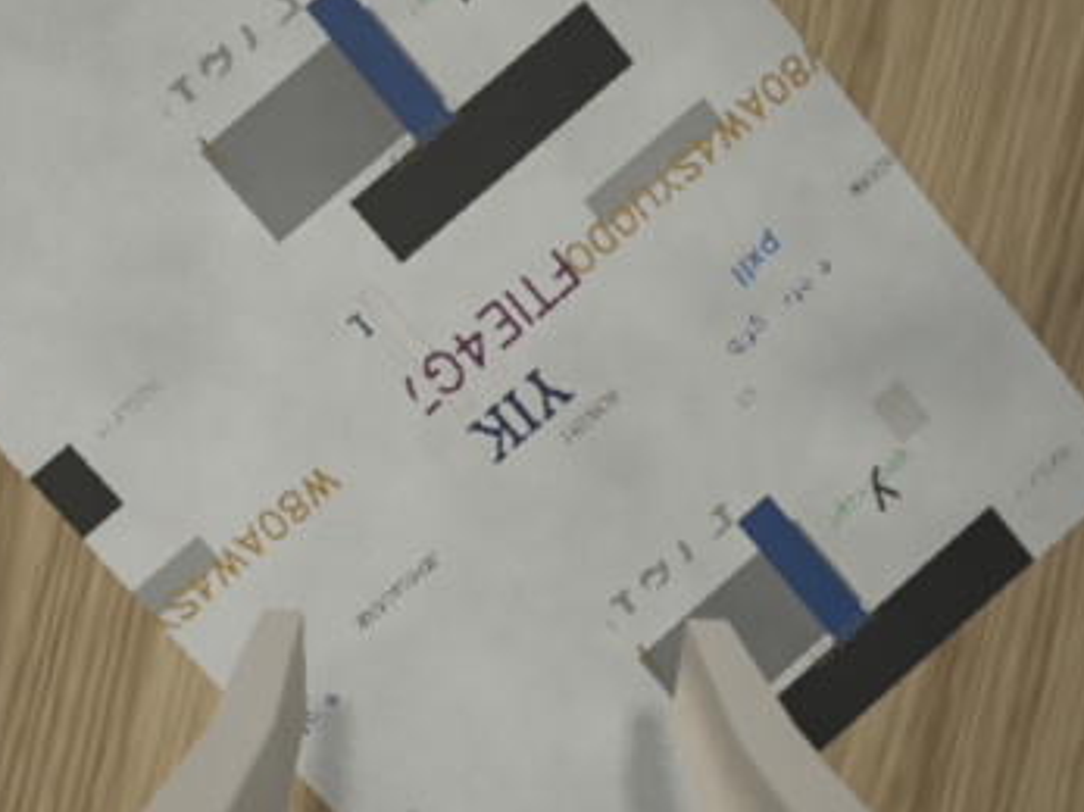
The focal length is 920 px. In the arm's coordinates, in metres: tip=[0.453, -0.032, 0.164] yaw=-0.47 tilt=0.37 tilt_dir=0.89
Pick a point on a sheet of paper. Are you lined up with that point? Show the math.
Sheet of paper: at (413, 254)
Spot straight below the gripper: (449, 588)
Gap right in the picture ≈ -0.010 m
Gap up in the picture ≈ 0.080 m
Picture right, in the arm's axes = (cos(yaw), sin(yaw)) = (cos(-0.47), sin(-0.47)) = (0.892, -0.453)
Picture up, in the arm's axes = (-sin(yaw), cos(yaw)) = (0.453, 0.892)
Move = gap right × picture right + gap up × picture up = -0.010 × (0.892, -0.453) + 0.080 × (0.453, 0.892) = (0.027, 0.076) m
New position = tip + move = (0.453, -0.032) + (0.027, 0.076) = (0.480, 0.044) m
Length of the move = √(0.027² + 0.076²) = 0.081 m
Lined up (within 0.02 m)? 0.081 ≥ 0.02, so no
